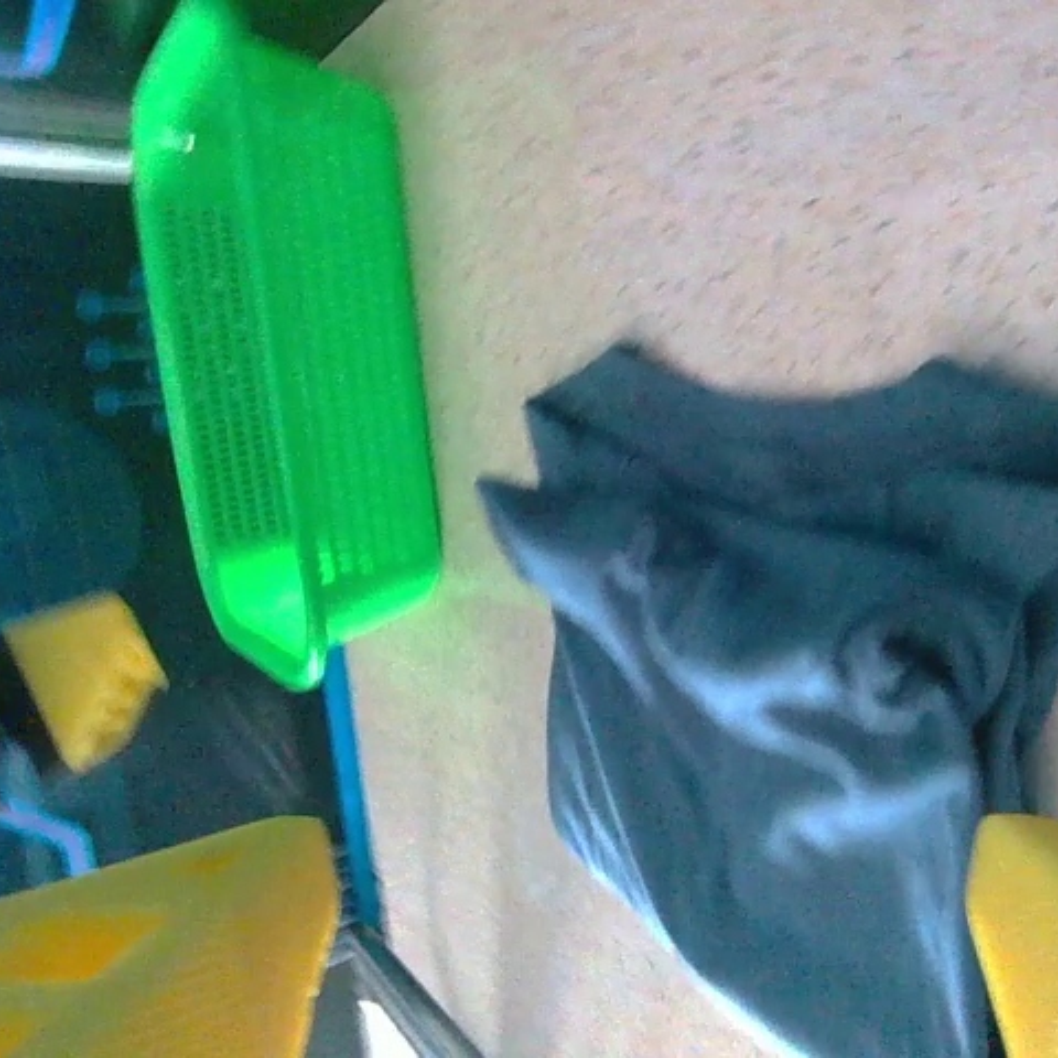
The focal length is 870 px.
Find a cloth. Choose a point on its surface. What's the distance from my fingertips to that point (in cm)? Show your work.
Where the fingertips would meet: pixel (650, 858), depth ≈ 9.3 cm
Cloth: pixel (823, 600), depth ≈ 23.3 cm
Forward = object depth − fingertip depth = 23.3 − 9.3 = 14.0 cm
Right of the fingertips ≈ 4.9 cm
Down from the fingertips ≈ -1.8 cm
Distance = √(forward² + right² + down²) = √(14.0² + 4.9² + (-1.8)²) = 14.9 cm
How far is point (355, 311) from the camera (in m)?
0.465
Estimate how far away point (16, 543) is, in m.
0.653
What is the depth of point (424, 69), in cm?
45.7
